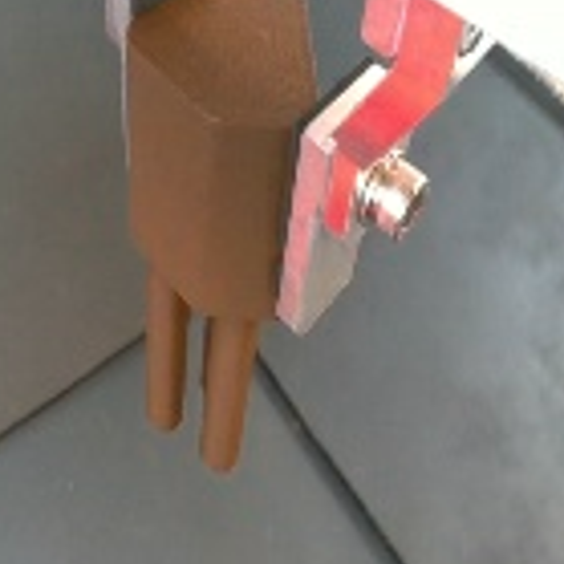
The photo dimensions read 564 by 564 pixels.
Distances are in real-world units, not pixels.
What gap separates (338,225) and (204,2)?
5.1 centimetres

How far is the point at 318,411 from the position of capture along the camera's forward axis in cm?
41.9

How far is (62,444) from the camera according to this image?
38.5cm

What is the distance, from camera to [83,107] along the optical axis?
1.272ft

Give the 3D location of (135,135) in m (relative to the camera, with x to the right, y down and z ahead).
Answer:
(-0.030, -0.023, 0.131)

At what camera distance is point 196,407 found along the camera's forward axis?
420 millimetres

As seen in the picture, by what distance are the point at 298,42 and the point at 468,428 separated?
0.291 meters

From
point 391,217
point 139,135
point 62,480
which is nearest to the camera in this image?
point 391,217

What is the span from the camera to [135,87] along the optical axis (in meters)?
0.126

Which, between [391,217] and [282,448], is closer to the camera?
[391,217]

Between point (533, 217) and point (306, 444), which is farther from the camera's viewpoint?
point (306, 444)

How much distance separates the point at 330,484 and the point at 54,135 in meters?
0.241

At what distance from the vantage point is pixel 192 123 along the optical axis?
0.383 feet

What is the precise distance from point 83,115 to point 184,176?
0.291 metres

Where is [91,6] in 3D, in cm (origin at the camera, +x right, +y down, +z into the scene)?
(-11.7, -12.7, 38.6)

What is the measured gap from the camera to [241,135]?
11.4 cm

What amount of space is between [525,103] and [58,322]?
294 mm

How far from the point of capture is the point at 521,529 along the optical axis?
370 millimetres

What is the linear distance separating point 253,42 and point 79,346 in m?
0.305

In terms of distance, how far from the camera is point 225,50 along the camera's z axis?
12.7 centimetres

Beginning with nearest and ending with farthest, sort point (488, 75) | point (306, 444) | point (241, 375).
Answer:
1. point (241, 375)
2. point (488, 75)
3. point (306, 444)

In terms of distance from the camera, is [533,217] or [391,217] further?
[533,217]

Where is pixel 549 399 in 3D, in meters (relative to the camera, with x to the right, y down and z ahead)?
(0.147, 0.050, 0.372)
